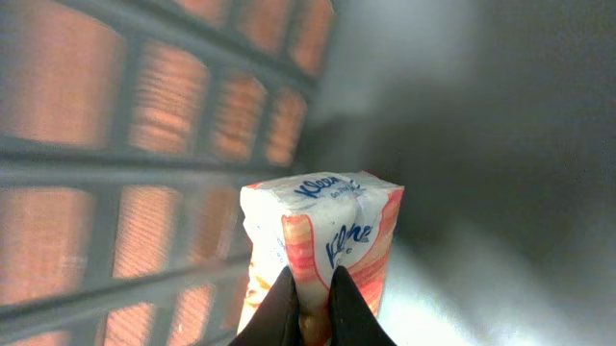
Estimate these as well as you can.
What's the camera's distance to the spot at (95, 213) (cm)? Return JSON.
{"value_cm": 7.5}
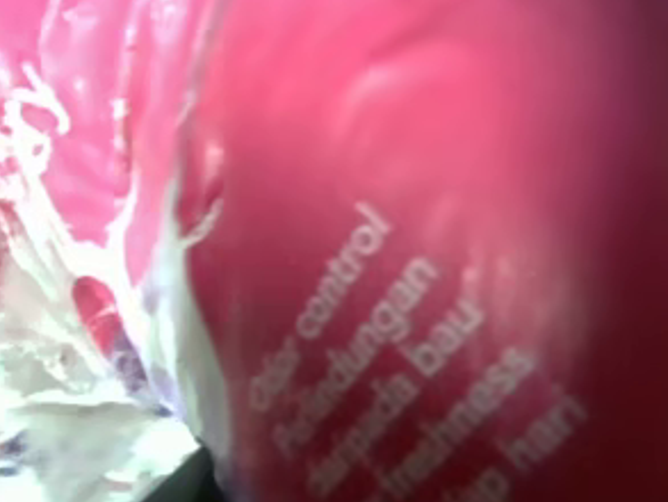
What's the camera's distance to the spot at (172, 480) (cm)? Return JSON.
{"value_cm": 8.0}
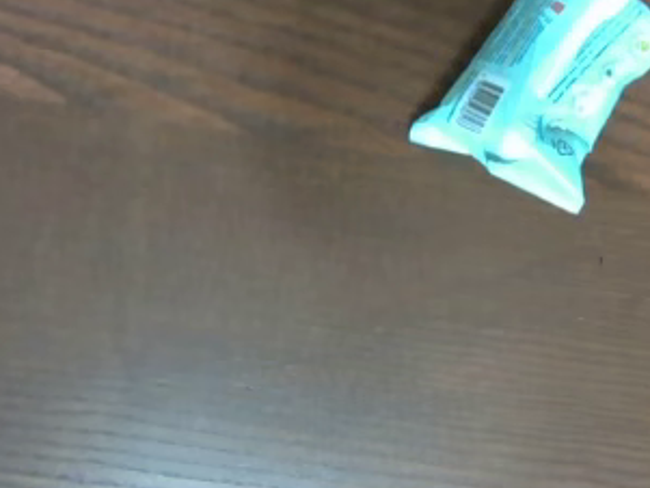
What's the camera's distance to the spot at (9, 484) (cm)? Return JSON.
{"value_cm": 31.6}
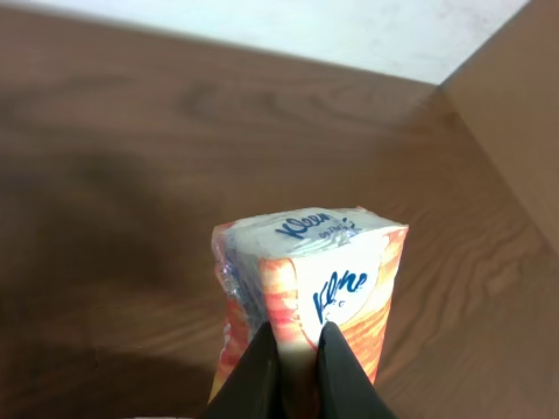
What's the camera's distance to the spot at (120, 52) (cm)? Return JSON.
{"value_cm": 30.6}
